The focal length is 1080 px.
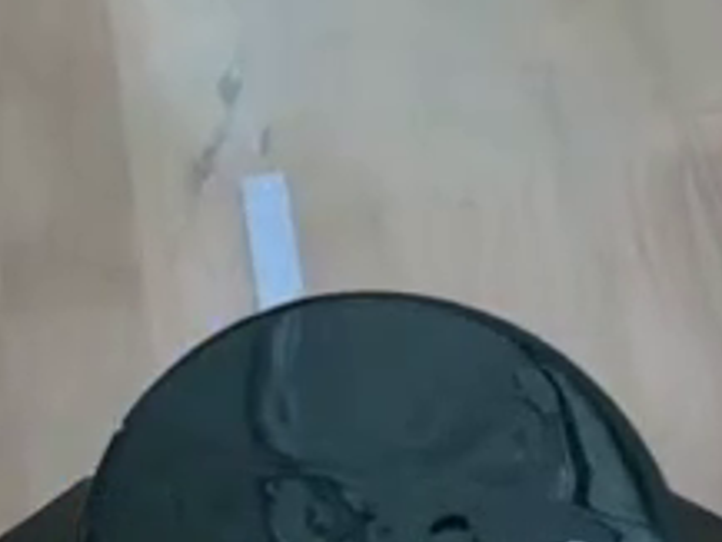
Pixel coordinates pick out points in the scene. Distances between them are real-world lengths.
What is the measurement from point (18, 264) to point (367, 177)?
72 mm

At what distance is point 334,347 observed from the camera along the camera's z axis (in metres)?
0.085

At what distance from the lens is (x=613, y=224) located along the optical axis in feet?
0.745

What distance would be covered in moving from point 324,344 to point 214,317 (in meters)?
0.125

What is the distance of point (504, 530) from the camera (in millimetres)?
78

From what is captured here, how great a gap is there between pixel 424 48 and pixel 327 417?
0.167 metres

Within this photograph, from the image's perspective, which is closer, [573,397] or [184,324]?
[573,397]

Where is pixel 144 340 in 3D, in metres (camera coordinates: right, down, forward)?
(-0.042, 0.014, 0.203)

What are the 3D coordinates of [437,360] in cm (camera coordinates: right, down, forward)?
(0.6, 0.7, 8.4)

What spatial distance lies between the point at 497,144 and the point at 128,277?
8.2 centimetres

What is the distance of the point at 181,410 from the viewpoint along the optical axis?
0.082m

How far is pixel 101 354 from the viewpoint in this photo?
0.659 feet

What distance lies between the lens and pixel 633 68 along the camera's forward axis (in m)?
0.242

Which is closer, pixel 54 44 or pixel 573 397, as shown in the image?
pixel 573 397

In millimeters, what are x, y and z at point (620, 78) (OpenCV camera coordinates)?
(55, -41, 241)

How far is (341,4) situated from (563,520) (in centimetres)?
17.8

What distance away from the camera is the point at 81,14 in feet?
0.749

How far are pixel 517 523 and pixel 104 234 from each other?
0.148 meters

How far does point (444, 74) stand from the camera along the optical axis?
0.771 ft

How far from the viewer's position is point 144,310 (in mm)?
205
